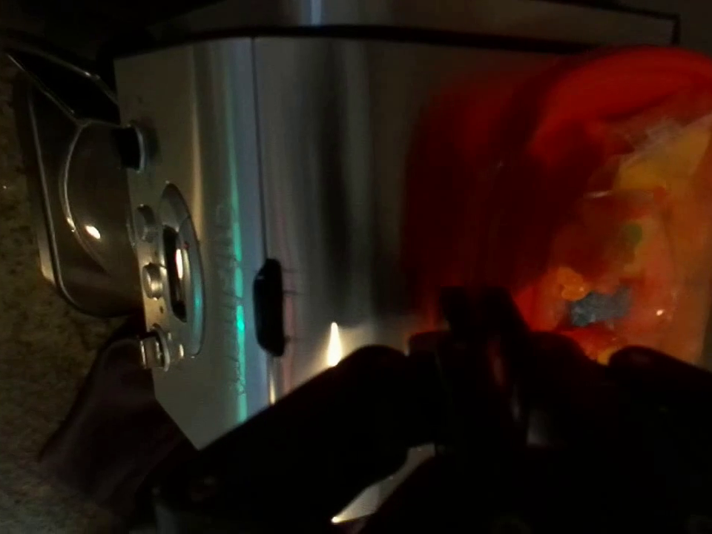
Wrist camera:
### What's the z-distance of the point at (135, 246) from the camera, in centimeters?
24.5 cm

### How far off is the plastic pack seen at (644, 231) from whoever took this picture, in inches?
6.6 in

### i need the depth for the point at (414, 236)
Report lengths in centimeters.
16.5 cm

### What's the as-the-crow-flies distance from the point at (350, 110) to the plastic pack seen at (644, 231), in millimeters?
98 mm

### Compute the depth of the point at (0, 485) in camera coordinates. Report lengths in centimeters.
44.4 cm

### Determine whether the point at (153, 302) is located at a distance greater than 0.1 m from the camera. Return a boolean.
true

